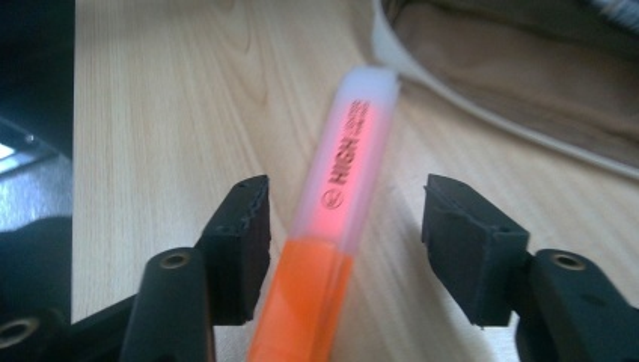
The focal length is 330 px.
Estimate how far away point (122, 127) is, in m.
0.166
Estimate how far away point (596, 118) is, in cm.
12.0
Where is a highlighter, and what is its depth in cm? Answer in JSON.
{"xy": [296, 328], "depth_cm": 9.8}
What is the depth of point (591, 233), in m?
0.110
